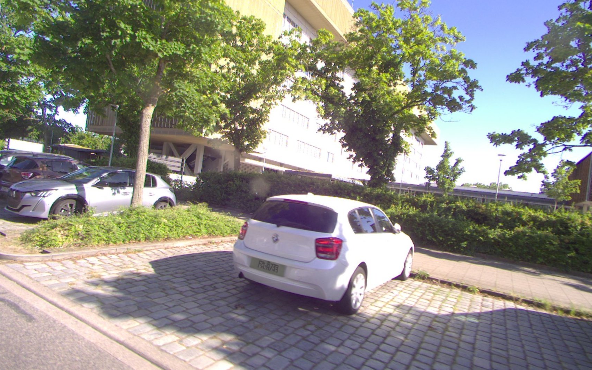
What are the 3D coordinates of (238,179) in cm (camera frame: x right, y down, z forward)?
(-271, -22, 1606)

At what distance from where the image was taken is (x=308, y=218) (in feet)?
15.5

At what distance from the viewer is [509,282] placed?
7133mm

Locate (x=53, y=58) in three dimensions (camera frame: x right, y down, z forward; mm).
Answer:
(-4818, -2413, 6924)

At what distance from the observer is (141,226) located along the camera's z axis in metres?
6.89

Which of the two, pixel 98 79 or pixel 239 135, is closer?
pixel 98 79

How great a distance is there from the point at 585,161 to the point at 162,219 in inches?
1673

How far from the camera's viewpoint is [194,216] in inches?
331

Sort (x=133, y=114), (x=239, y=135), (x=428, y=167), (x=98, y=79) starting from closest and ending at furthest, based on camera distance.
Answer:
1. (x=98, y=79)
2. (x=239, y=135)
3. (x=133, y=114)
4. (x=428, y=167)

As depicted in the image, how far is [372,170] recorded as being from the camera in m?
14.1

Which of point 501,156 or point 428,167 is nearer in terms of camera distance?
point 501,156

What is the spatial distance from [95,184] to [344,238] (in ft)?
23.1

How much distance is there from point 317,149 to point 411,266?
49410mm

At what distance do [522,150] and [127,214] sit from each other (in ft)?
43.5

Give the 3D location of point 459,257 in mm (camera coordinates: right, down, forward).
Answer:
(4642, 1972, 9655)

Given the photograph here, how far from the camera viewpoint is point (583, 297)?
6.59 m

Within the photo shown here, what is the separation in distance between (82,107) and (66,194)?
1878 cm

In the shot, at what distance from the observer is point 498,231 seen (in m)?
10.0

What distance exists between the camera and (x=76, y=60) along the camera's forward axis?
6928 mm

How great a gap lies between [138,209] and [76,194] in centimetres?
204

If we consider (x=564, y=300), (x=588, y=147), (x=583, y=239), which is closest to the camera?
(x=564, y=300)

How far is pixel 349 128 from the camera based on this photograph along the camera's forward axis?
13.7m

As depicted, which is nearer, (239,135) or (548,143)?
(548,143)
